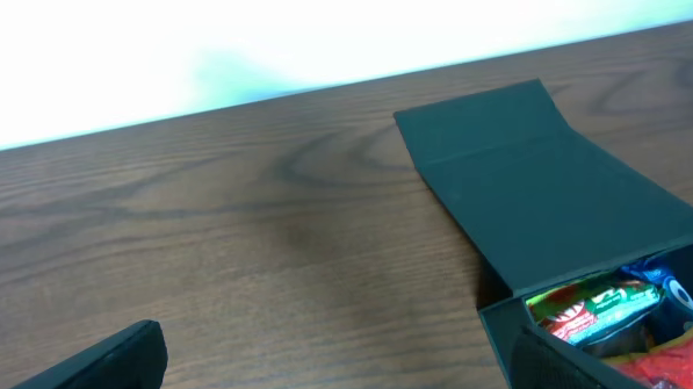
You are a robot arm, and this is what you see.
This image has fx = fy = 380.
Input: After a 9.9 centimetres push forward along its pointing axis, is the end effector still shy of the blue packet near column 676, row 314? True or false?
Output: true
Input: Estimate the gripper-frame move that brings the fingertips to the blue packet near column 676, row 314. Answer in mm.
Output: 301 to the right, 155 down and 185 forward
